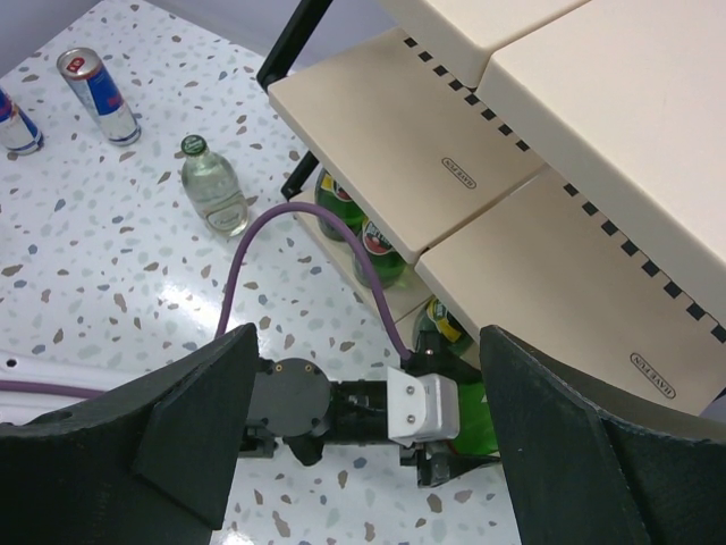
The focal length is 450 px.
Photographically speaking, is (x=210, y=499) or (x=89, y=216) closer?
(x=210, y=499)

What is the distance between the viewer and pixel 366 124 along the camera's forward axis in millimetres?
427

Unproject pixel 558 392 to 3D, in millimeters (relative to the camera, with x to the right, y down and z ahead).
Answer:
(36, 22, 86)

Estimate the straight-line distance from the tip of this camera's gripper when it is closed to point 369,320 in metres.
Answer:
0.445

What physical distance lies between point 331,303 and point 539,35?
1.471 ft

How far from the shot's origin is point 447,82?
18.12 inches

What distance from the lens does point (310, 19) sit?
16.80 inches

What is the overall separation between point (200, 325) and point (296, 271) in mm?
143

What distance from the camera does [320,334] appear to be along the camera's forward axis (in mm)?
582

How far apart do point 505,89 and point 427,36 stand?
5.3 cm

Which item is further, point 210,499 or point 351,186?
point 351,186

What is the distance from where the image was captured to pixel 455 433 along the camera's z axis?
0.310 m

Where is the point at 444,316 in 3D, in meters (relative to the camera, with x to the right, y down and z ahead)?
(0.071, 0.036, 0.440)

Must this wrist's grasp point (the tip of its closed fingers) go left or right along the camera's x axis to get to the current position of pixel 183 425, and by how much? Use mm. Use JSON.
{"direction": "left", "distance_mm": 37}

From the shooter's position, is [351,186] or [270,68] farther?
[270,68]

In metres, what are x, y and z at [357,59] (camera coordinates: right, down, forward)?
(-0.015, -0.229, 0.463)

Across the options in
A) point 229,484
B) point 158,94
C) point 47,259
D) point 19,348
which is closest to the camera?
point 229,484

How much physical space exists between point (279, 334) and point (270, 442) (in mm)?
205

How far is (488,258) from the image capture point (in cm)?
37.7

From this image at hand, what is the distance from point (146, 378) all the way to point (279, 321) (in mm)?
495

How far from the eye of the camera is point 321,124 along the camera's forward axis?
421 millimetres

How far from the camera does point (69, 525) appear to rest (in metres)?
0.061

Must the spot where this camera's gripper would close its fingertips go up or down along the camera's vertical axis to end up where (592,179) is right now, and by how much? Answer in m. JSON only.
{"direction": "up", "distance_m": 0.058}

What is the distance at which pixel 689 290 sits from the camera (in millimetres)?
166

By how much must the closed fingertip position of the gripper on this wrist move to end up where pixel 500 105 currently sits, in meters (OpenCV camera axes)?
(0.058, -0.094, 0.045)

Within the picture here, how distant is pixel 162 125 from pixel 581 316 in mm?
665

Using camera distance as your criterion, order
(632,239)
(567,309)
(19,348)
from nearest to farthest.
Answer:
1. (632,239)
2. (567,309)
3. (19,348)
